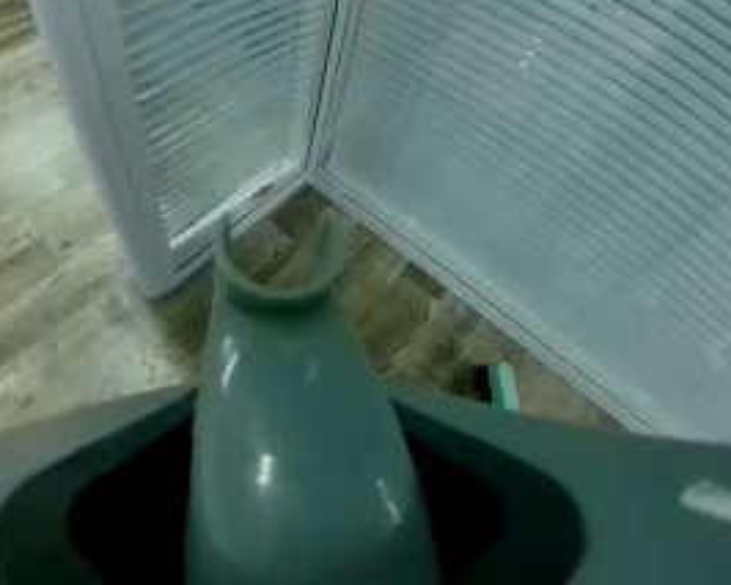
<question>Tell me the distance from the viewpoint to the point at x=625, y=166.</question>
<answer>Somewhere near 58.6 cm.</answer>
<question>What is the Euclidean distance between the point at x=498, y=89 and the point at x=204, y=215?</question>
<answer>Just about 59.3 cm.</answer>
<question>depth from camera for the point at x=490, y=204</question>
<answer>It's about 79.1 cm away.</answer>
<question>dist the point at x=490, y=204 to the point at x=413, y=267?</question>
<answer>Around 25.2 cm.</answer>
<question>What depth does the camera see the point at x=413, y=267 at?</question>
<answer>Somewhere near 97.9 cm.</answer>
<question>distance camera the point at x=427, y=212</question>
<answer>It's roughly 90.6 cm from the lens.</answer>
<question>Tell me which of the point at x=204, y=215 and the point at x=498, y=89 sits nearer to the lens.</question>
<answer>The point at x=498, y=89 is nearer.</answer>
